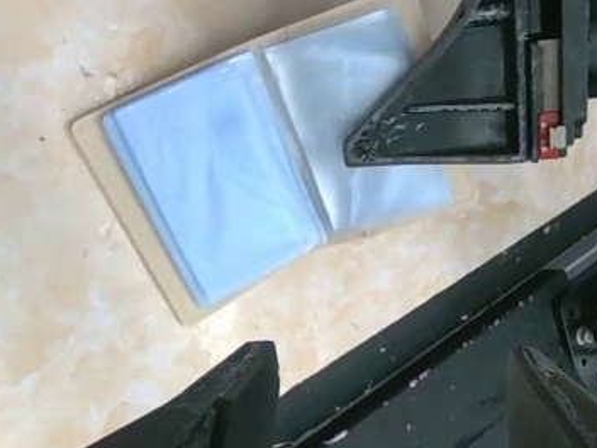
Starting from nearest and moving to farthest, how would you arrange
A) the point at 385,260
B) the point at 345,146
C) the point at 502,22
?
the point at 502,22 < the point at 345,146 < the point at 385,260

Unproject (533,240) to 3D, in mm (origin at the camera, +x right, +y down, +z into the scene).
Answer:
(159, 11, 482)

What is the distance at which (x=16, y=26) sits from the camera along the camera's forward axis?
0.306 metres

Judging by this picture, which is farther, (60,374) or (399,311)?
(399,311)

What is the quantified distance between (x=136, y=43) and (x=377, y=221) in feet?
0.476

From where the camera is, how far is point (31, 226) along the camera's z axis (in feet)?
1.021

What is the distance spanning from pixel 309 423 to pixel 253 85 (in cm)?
17.9

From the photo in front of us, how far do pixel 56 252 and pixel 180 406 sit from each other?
0.738 feet

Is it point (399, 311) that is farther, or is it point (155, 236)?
point (399, 311)

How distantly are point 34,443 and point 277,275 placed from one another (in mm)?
133

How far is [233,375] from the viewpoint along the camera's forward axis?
0.122 metres

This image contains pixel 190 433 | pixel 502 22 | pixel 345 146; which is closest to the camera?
pixel 190 433

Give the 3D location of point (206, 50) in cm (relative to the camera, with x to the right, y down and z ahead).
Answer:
(-4.1, -7.9, 34.8)

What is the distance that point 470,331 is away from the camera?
0.453 metres

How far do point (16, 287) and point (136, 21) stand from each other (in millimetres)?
123

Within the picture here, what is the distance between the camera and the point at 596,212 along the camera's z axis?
0.517 meters

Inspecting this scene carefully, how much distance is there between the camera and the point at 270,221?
365 mm

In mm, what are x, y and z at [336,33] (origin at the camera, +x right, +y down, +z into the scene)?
(20, -92, 361)

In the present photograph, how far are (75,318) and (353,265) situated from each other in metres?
0.147

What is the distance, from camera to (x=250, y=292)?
0.366m

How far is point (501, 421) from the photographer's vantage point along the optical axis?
0.461 m

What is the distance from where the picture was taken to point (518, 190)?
465mm
